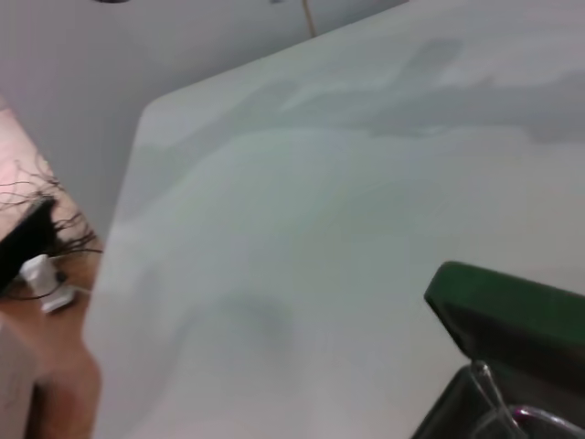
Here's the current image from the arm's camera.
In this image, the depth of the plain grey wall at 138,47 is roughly 64 cm.
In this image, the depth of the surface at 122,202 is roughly 49 cm.
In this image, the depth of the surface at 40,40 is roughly 63 cm.
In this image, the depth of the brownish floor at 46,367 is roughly 140 cm.
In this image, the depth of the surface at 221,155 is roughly 50 cm.
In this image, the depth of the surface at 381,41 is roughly 58 cm.
